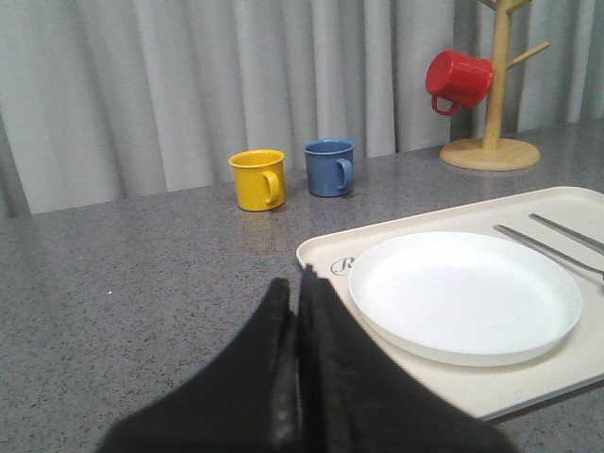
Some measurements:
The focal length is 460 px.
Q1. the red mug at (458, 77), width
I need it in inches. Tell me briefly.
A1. The span of the red mug at (458, 77) from edge to edge is 4 inches.

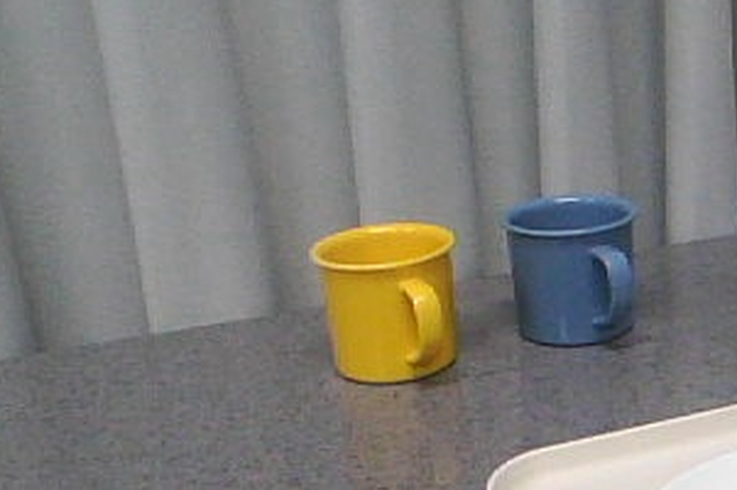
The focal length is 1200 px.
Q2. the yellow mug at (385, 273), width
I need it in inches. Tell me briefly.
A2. The span of the yellow mug at (385, 273) from edge to edge is 3 inches.

